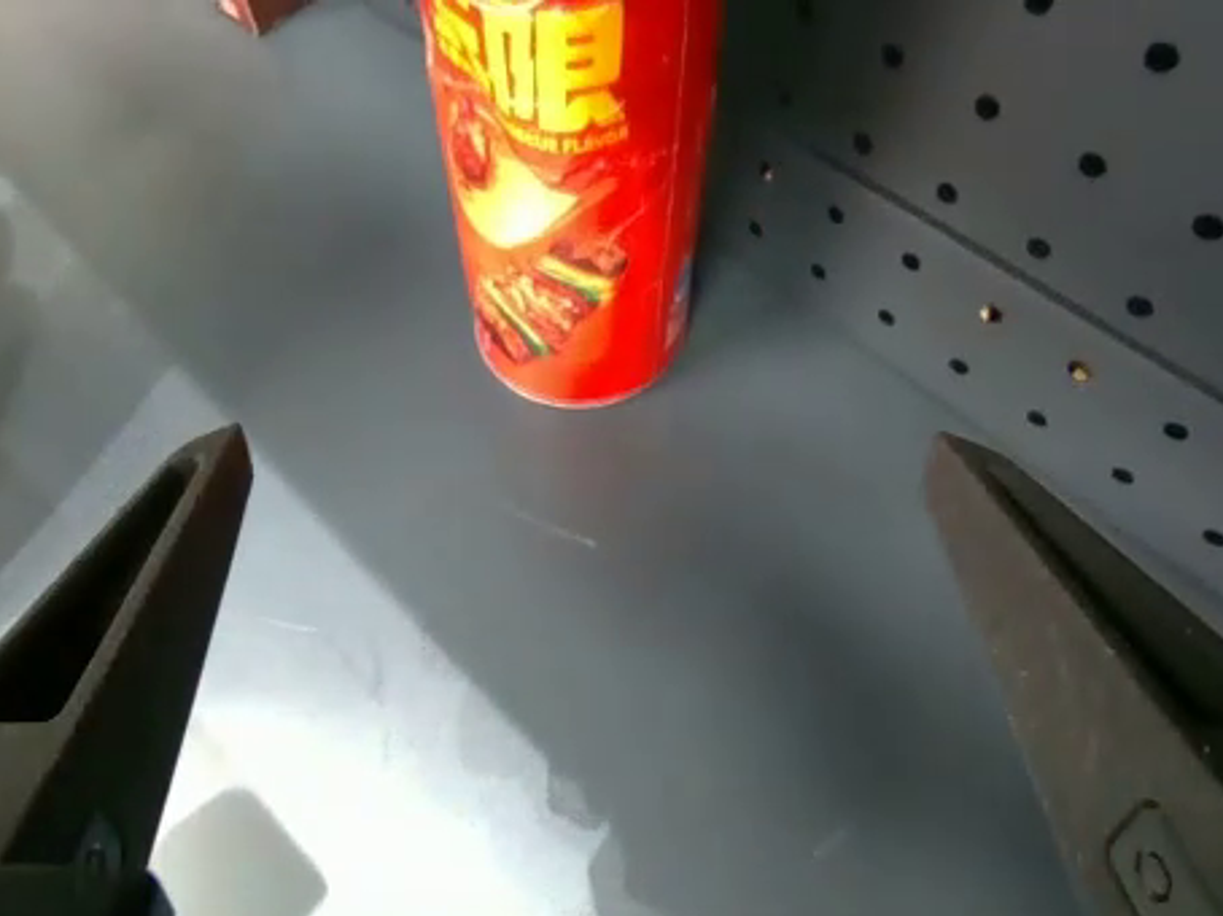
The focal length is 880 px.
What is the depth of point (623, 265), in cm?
21.5
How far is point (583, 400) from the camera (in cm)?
27.2
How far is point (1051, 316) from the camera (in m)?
0.21
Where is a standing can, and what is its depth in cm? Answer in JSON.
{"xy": [575, 187], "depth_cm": 19.0}
